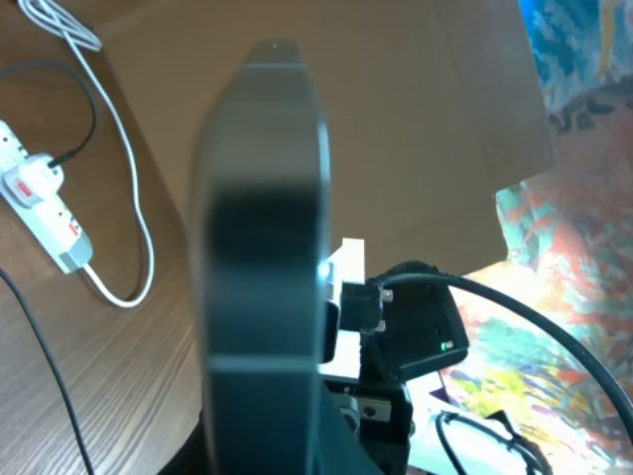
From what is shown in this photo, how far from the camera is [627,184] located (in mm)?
2319

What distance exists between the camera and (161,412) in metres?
0.627

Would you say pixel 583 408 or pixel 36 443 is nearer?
pixel 36 443

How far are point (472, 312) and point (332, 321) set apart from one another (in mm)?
2480

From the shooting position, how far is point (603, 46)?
216.7 cm

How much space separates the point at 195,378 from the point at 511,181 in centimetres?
73.7

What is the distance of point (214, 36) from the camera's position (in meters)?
0.817

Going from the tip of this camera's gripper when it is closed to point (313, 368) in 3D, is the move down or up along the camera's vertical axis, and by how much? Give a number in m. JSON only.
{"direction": "up", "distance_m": 0.017}

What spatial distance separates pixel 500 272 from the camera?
245.0 centimetres

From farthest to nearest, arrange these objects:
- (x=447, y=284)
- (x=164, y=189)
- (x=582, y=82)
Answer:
1. (x=582, y=82)
2. (x=164, y=189)
3. (x=447, y=284)

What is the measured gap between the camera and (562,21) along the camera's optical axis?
2.145 meters

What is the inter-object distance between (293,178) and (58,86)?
755mm

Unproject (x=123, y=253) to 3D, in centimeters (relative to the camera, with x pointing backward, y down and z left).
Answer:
(-66.5, 2.7, 31.2)

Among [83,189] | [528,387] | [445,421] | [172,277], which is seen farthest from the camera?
[528,387]

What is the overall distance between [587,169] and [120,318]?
2.433 m

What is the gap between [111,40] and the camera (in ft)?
2.688

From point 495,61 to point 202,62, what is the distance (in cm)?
56.5

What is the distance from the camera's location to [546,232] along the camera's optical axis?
94.08 inches

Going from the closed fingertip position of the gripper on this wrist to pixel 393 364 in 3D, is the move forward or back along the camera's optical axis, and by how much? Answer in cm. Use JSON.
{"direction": "forward", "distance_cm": 16.7}

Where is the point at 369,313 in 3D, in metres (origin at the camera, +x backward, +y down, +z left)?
(-0.176, 0.031, -0.021)

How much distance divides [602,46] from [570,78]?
0.613ft

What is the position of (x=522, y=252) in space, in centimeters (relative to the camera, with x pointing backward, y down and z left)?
(-242.0, 8.3, -111.7)

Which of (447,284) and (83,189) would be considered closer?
(447,284)

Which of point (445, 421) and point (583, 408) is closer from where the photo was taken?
point (445, 421)

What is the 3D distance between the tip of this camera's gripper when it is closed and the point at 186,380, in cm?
70.3

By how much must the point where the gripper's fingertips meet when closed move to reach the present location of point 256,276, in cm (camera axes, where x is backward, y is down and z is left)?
(4.5, -2.9, -0.2)

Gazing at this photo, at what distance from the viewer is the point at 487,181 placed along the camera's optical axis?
0.912 meters
